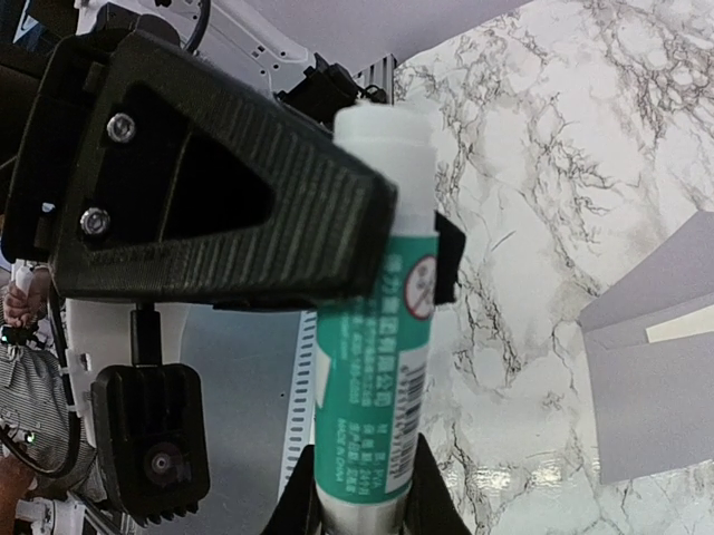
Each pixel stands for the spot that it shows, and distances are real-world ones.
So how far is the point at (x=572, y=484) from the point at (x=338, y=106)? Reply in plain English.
The real-world distance between the point at (x=572, y=484) and the point at (x=338, y=106) is approximately 0.477 metres.
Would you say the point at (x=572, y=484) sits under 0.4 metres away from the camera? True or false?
true
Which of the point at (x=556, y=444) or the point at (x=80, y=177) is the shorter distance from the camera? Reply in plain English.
Of the point at (x=556, y=444) and the point at (x=80, y=177), the lower depth value goes to the point at (x=80, y=177).
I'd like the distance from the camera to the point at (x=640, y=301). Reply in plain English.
From where the picture was taken, the point at (x=640, y=301) is about 0.223 metres away.
